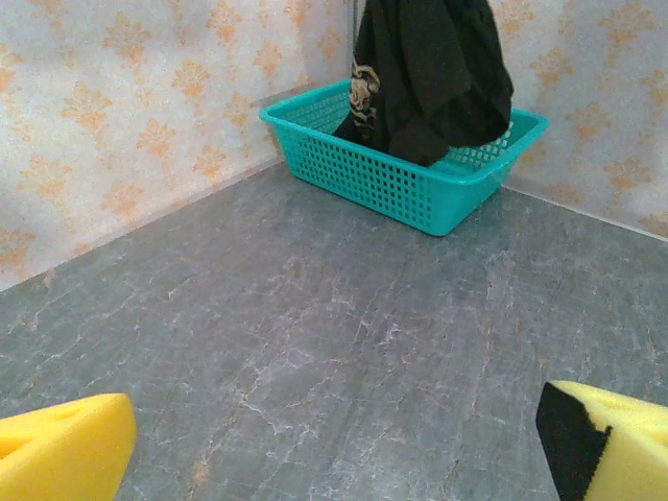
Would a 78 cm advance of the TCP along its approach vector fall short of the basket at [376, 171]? no
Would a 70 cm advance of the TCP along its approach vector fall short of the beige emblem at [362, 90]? no
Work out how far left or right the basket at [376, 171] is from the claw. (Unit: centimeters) right: 5.1
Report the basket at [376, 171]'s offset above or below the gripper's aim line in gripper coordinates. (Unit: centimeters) down: 6.1
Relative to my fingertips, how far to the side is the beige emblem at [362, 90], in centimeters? right: 3.0
